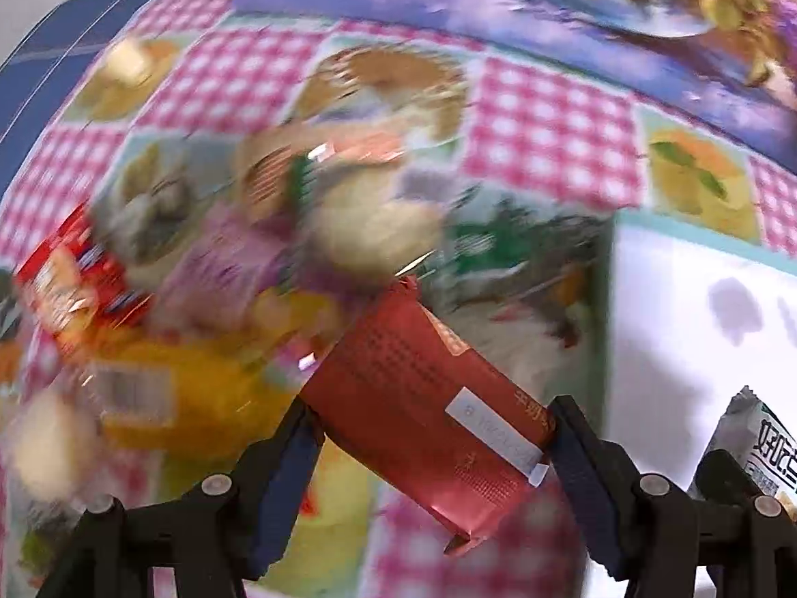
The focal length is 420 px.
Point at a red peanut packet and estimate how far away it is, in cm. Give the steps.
Position in the image: (404, 394)
Endpoints: (378, 474), (487, 362)
Size in the image = √((487 − 378)² + (474 − 362)²) = 156 px
Actual size ≈ 4.0 cm
Depth = focal length × actual size ÷ size in the image = 420 × 4.0 ÷ 156 = 10.8 cm
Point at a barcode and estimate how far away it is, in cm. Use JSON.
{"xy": [138, 391], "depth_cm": 13.5}
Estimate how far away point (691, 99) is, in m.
0.273
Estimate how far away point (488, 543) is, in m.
0.173
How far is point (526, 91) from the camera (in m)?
0.270
